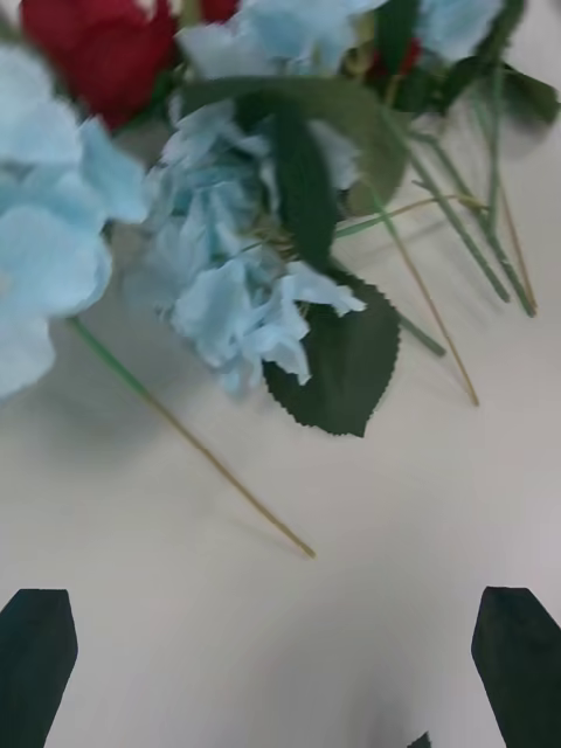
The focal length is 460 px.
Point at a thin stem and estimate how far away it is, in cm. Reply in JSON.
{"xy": [82, 331], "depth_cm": 24.4}
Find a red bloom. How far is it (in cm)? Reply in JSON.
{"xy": [116, 59], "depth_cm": 22.7}
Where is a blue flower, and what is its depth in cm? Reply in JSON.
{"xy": [57, 191], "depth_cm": 14.2}
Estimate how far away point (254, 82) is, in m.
0.20
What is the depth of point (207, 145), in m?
0.22
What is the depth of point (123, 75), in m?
0.23
